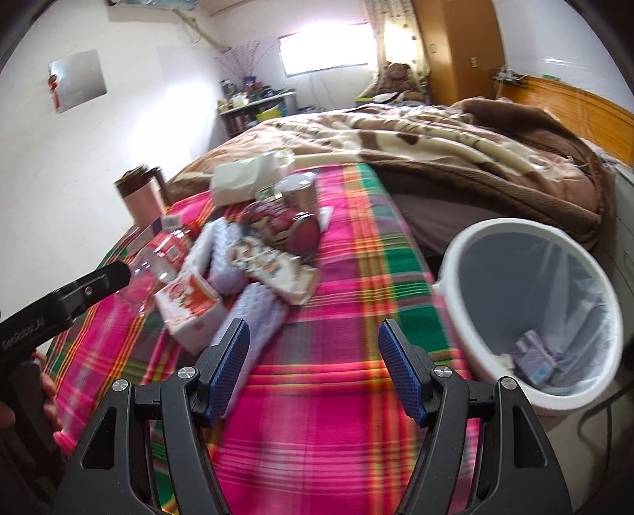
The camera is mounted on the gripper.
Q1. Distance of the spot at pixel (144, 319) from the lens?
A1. 23.7 cm

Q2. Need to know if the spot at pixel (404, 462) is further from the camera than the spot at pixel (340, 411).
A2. No

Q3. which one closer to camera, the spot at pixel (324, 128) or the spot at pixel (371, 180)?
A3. The spot at pixel (371, 180)

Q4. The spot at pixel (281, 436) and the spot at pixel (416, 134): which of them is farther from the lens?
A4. The spot at pixel (416, 134)

